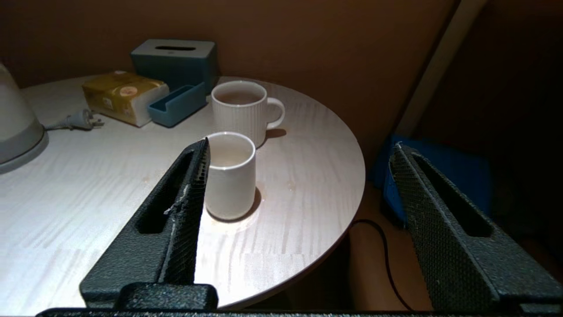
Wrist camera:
Along the optical axis, what's the offset from the spot at pixel (x=259, y=221) to the spot at pixel (x=429, y=69)?
(A) 22.3 inches
(B) 13.5 inches
B

Along the viewing direction, how far away is the spot at pixel (x=18, y=99)?
(A) 30.1 inches
(B) 9.9 inches
(C) 17.3 inches
(D) 52.4 inches
C

How far do you reckon the spot at pixel (x=73, y=65) is from the spot at pixel (x=18, y=99)?
(A) 14.1 inches
(B) 4.0 inches
(C) 7.5 inches
A

Is the gap between the camera and the spot at pixel (x=73, y=65) smaller than 44 inches?
(A) No
(B) Yes
B

